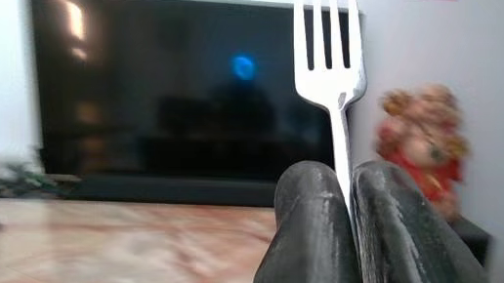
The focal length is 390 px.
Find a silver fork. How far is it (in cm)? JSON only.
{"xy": [332, 89], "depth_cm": 12.0}
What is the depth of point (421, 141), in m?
1.211
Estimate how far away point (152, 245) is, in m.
0.644
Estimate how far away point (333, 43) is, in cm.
13.6
